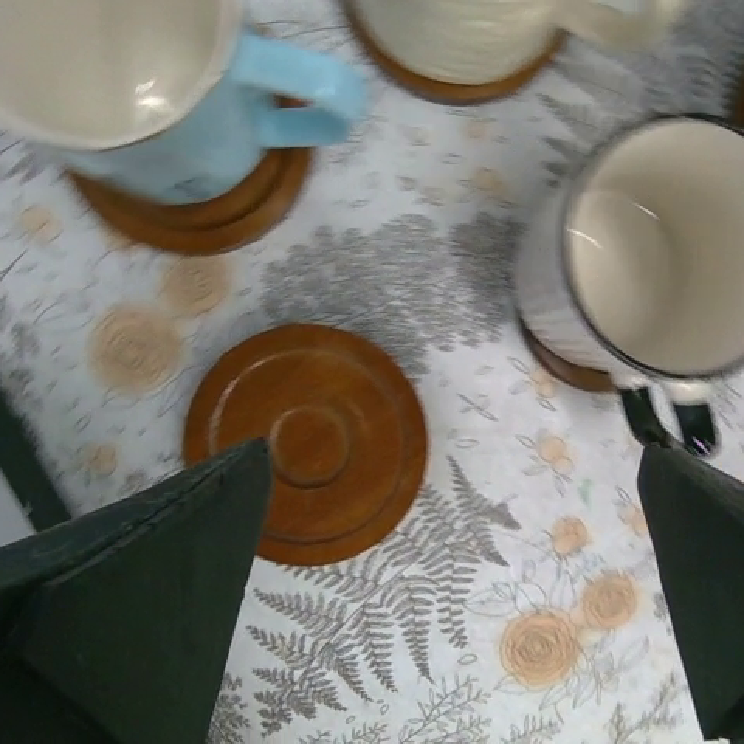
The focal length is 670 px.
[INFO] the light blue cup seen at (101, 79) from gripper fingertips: 14.6 cm
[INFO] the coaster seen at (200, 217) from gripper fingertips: 20.2 cm
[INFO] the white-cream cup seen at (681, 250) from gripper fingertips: 19.2 cm
